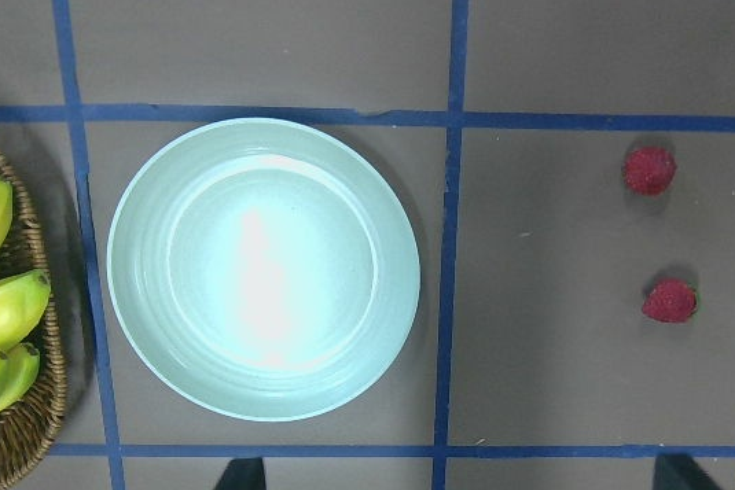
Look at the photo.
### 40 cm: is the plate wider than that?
nope

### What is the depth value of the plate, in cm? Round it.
42 cm

